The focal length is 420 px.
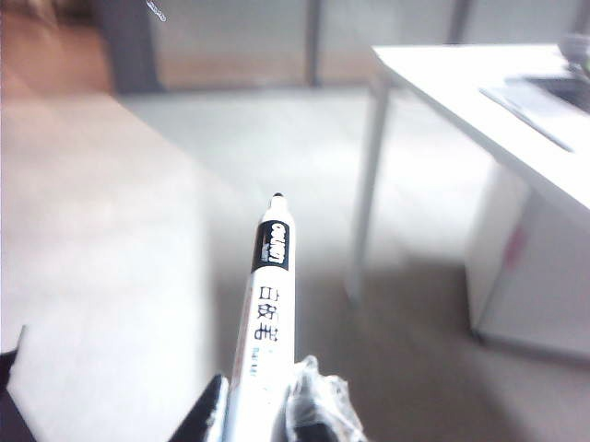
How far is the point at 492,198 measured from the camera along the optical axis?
4.125 ft

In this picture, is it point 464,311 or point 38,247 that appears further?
point 38,247

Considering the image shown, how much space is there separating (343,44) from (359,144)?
892 millimetres

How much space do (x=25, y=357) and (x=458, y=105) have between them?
4.119 feet

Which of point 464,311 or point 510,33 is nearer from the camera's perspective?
point 464,311

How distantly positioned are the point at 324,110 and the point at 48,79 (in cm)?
195.9

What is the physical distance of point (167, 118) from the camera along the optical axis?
251.7 cm

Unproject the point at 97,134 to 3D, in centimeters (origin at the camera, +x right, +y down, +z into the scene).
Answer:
(-111.3, -46.5, 231.0)

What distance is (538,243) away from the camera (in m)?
0.984

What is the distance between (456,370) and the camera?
3.763 ft

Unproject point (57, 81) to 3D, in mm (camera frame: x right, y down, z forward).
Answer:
(-1696, -967, 2942)

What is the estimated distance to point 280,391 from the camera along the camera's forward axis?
95 mm

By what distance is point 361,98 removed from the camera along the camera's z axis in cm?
295.3

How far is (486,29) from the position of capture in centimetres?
291.4

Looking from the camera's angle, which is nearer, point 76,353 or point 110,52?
point 76,353

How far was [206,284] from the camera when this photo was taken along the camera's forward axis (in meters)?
1.398

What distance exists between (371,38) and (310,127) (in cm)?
84.4

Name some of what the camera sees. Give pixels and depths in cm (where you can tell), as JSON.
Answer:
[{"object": "marker pen", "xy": [263, 303]}, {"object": "white tabletop", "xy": [480, 102], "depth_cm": 71.1}]
